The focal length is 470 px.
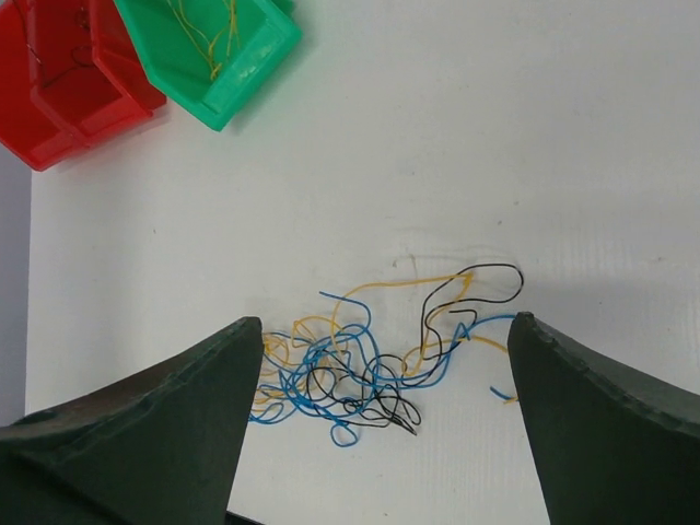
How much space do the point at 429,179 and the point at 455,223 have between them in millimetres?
40

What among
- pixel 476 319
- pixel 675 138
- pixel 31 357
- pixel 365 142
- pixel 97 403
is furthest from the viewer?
pixel 31 357

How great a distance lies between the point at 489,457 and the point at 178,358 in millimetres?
269

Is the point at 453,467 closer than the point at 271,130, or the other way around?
the point at 453,467

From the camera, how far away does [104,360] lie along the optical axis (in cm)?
58.3

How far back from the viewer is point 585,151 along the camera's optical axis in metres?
0.286

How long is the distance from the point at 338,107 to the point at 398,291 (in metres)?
0.163

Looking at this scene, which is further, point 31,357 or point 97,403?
point 31,357

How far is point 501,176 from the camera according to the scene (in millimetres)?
316

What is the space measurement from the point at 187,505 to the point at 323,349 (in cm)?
29.9

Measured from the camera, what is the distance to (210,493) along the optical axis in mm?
108

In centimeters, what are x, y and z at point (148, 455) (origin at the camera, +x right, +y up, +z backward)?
(-3.4, -3.2, -8.1)

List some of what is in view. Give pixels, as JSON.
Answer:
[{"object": "cables", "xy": [372, 373]}]

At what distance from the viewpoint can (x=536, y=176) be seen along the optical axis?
0.993 ft

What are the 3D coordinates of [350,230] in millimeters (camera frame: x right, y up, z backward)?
(-1, 27, -385)

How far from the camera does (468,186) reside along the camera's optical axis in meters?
0.329

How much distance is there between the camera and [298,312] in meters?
0.413

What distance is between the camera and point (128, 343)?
555 millimetres
